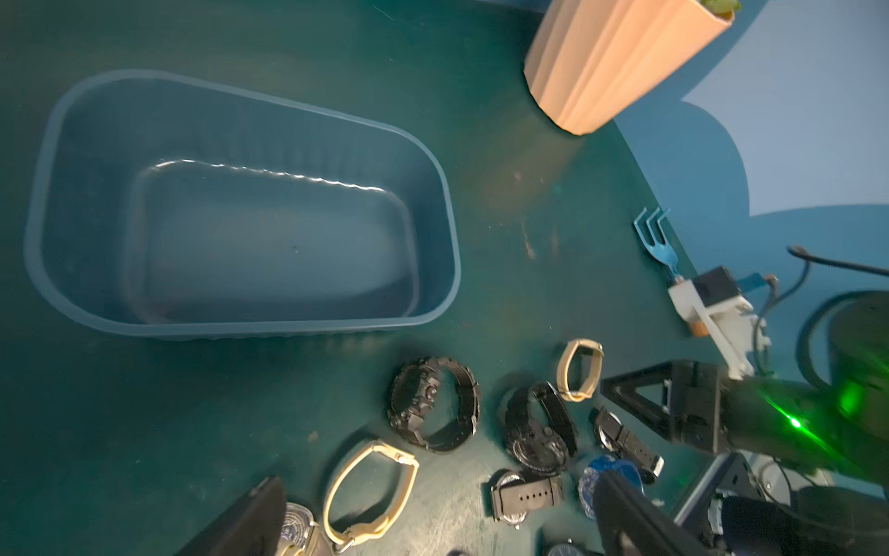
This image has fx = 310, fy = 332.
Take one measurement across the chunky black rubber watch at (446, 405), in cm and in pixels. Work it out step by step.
Actual size ~ 7.8 cm
Opposite edges: (390, 398), (479, 410)
Apparent size = sqrt((479 - 390)**2 + (410 - 398)**2) = 90 px
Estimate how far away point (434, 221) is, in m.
0.284
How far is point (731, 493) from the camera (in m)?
0.386
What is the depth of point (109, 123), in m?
0.180
